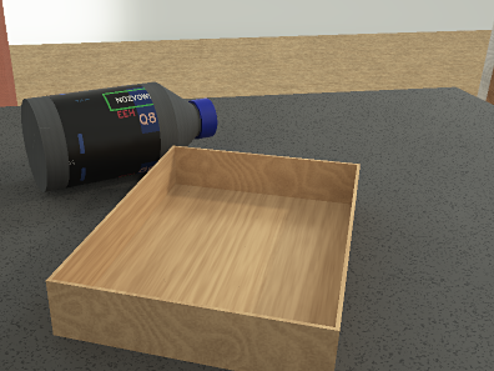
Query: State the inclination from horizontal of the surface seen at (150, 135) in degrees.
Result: 81°
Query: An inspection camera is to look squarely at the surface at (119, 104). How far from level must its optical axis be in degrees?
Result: 55°
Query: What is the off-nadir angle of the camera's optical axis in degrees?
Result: 66°
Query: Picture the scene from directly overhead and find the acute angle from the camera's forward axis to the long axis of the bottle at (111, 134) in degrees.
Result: 57°
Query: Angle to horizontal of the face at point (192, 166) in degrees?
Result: 90°
